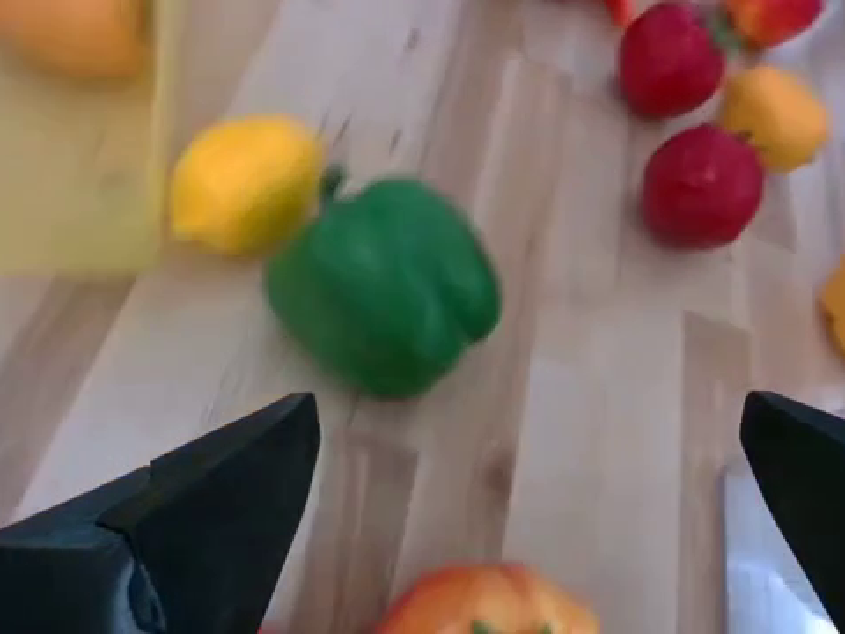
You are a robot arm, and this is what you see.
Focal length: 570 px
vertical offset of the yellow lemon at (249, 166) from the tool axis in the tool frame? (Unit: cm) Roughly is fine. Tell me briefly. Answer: It's 4 cm up.
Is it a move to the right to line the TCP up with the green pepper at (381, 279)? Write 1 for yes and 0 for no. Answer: 0
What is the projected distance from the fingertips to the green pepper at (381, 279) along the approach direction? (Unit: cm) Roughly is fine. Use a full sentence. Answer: Looking down the gripper's axis, the fingertips are behind the green pepper at (381, 279) by 9 cm.
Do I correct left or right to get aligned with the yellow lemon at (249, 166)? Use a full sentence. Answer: In this image, the yellow lemon at (249, 166) sits on the gripper's left.
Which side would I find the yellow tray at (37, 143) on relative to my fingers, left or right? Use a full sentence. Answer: With the gripper as reference, the yellow tray at (37, 143) sits to the left.
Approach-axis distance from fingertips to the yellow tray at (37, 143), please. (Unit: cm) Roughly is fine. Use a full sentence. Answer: Depth-wise, along the approach, the yellow tray at (37, 143) lies in front of the fingers by 15 cm.
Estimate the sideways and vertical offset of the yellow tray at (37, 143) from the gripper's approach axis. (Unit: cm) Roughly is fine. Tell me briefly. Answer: It's 20 cm left and 5 cm up.
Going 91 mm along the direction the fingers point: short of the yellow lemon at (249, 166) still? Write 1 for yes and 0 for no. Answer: 1
